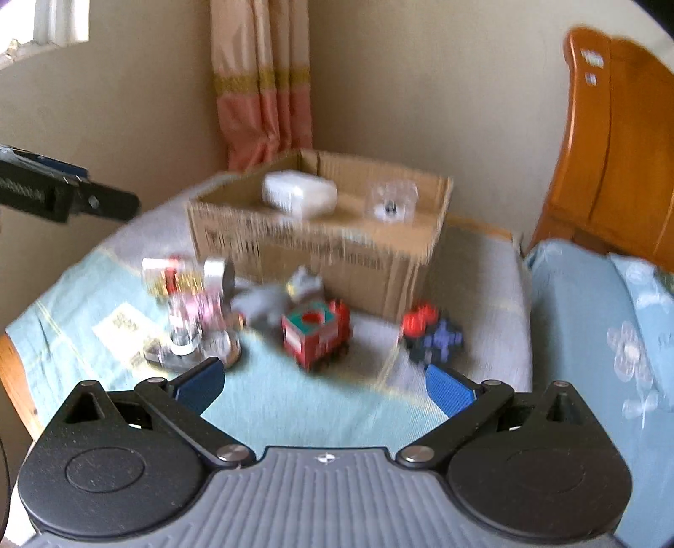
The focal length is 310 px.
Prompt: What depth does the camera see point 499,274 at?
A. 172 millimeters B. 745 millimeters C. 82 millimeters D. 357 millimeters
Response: D

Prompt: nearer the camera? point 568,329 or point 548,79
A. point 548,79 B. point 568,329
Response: B

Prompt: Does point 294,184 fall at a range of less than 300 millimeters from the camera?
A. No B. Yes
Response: A

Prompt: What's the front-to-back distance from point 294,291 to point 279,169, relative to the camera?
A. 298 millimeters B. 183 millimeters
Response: B

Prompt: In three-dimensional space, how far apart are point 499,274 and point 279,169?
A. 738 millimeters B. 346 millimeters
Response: B

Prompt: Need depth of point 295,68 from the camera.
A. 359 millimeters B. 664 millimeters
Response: B

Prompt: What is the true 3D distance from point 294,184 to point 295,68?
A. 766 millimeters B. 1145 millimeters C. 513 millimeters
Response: C

